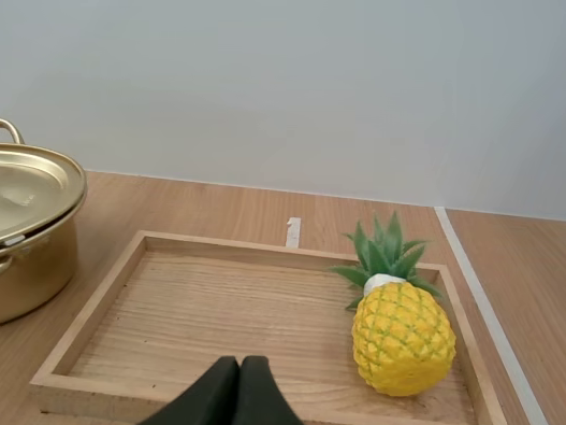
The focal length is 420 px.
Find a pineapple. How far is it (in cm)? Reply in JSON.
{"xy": [402, 334], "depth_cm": 22.2}
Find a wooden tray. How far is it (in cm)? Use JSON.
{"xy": [183, 301], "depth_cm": 30.6}
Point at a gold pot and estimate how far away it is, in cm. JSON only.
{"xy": [13, 196], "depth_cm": 28.7}
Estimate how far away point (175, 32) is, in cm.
39.1
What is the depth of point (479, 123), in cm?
42.2
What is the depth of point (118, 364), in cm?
25.5
